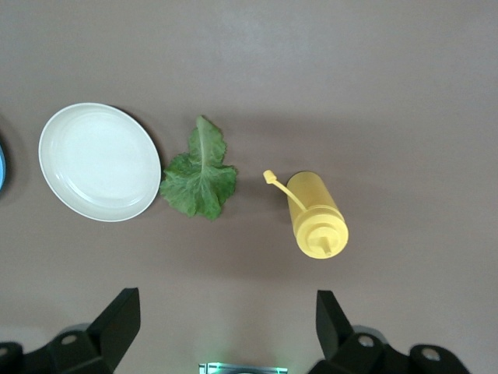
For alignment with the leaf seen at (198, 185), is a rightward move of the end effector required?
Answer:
No
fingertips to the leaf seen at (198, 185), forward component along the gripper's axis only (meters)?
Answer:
0.331 m ahead.
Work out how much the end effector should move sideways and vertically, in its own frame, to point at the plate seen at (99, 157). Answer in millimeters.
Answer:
It's 238 mm left and 71 mm up in the gripper's frame.
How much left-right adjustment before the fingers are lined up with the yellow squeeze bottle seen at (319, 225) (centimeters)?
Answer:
Close to 9.1 cm right.
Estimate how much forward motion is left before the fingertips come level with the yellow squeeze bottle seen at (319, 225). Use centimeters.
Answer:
About 18.0 cm, forward only.
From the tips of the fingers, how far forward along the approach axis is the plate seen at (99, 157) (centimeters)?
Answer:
Something like 34.8 cm.
